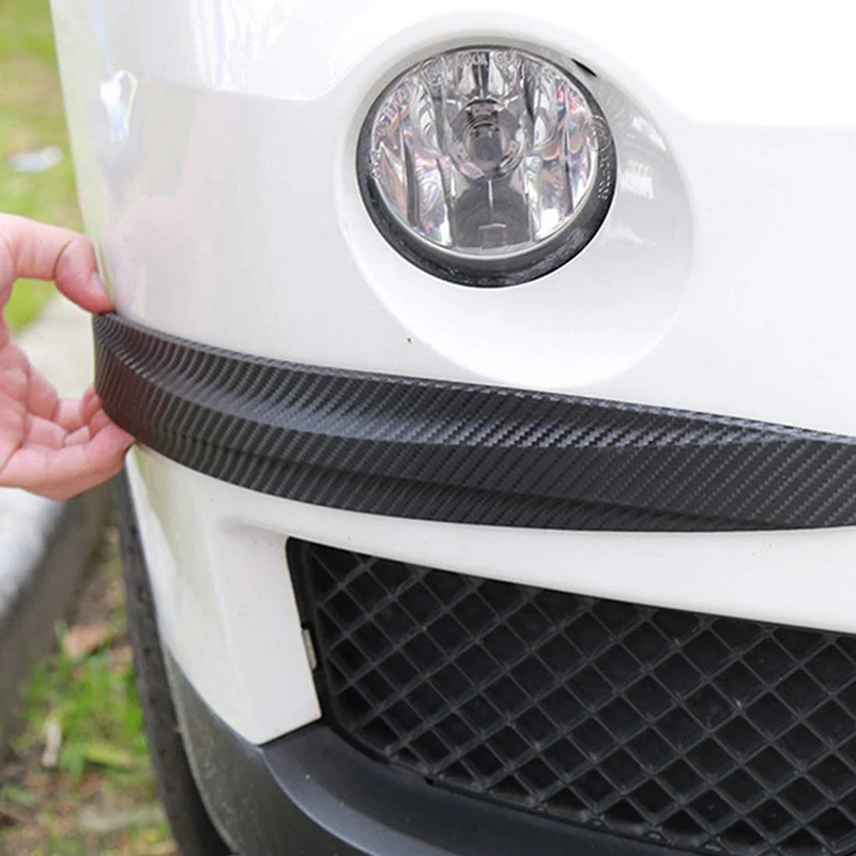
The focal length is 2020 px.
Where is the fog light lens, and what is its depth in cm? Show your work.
Location: (486, 165)
Opposite edges: (360, 150), (612, 180)
Size in the image = sqrt((612 - 360)^2 + (180 - 150)^2) = 254 px
Physical size ≈ 9.3 cm
Depth = focal length * physical size / size in the image = 2020 * 9.3 / 254 = 74.0 cm
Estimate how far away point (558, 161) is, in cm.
73.7
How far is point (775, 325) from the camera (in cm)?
69.8
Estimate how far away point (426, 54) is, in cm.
71.3
